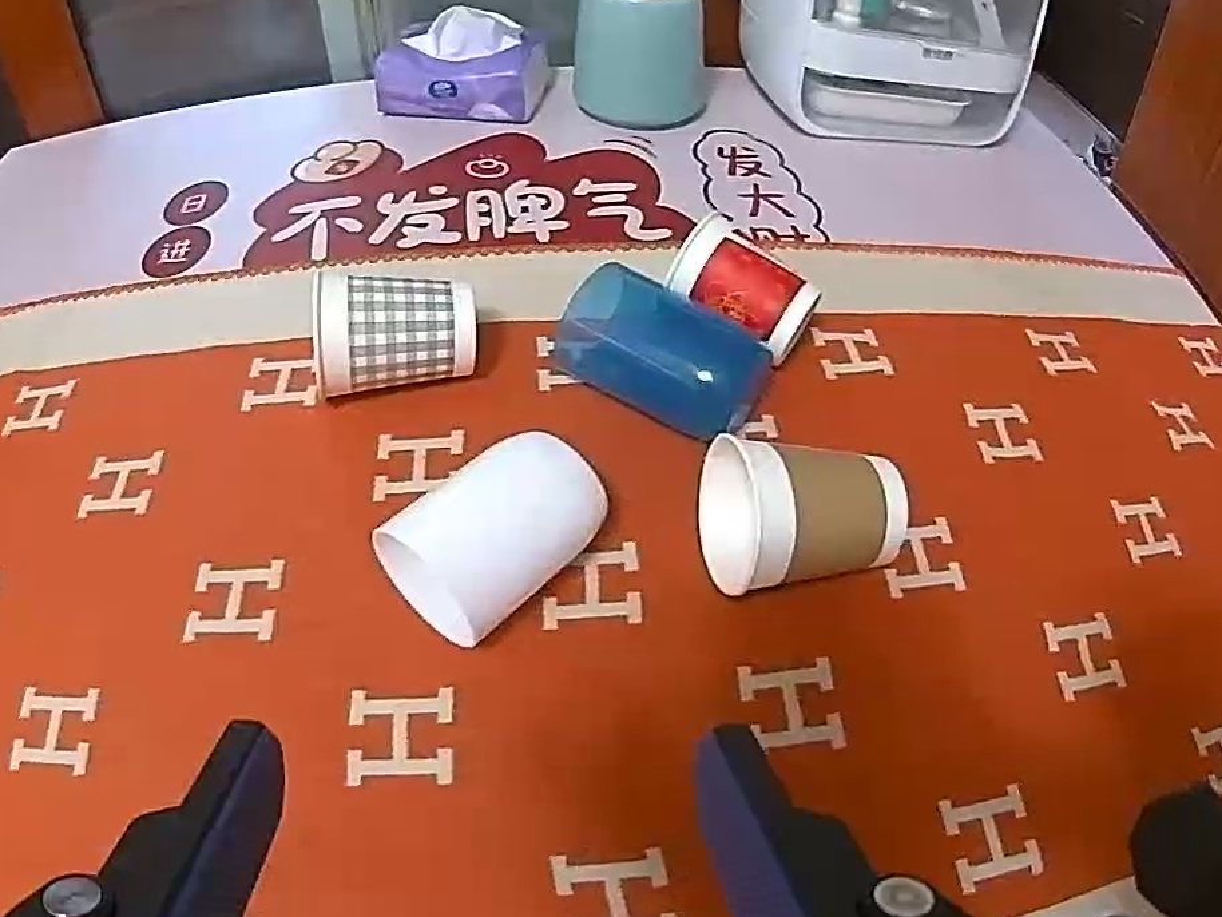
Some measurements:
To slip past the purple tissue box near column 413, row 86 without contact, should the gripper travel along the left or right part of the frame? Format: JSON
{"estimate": "right"}
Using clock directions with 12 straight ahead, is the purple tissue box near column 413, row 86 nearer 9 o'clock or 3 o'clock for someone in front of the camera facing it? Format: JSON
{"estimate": "3 o'clock"}
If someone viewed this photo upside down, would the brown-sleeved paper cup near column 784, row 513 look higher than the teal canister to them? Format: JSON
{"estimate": "yes"}
